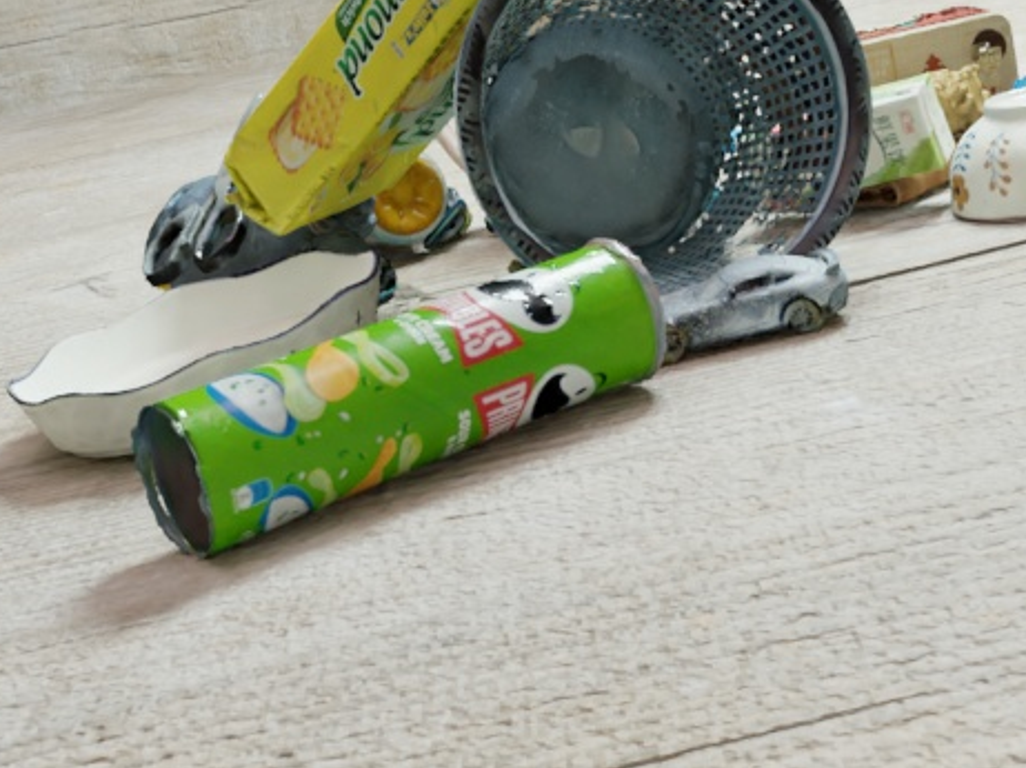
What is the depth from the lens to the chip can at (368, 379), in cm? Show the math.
Opposite edges: (145, 494), (662, 298)
Physical span across the view ≈ 24.6 cm
Span in pixels = √((662 - 145)² + (494 - 298)²) = 553 px
Focal length ≈ 2040 px
Distance = focal length · physical span / span in pixels = 2040 · 24.6 / 553 = 90.7 cm
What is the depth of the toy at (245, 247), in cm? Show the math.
Opposite edges: (145, 241), (369, 205)
Physical span across the view ≈ 14.7 cm
Span in pixels = √((369 - 145)² + (241 - 205)²) = 227 px
Distance = focal length · physical span / span in pixels = 2040 · 14.7 / 227 = 132.1 cm
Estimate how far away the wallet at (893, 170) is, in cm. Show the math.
Opposite edges: (855, 178), (947, 170)
Physical span across the view ≈ 5.9 cm
Span in pixels = √((947 - 855)² + (178 - 170)²) = 92 px
Distance = focal length · physical span / span in pixels = 2040 · 5.9 / 92 = 130.8 cm
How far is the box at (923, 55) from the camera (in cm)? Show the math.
Opposite edges: (866, 67), (1019, 67)
Physical span across the view ≈ 10.5 cm
Span in pixels = 1019 - 866 = 153 px
Distance = focal length · physical span / span in pixels = 2040 · 10.5 / 153 = 140.0 cm
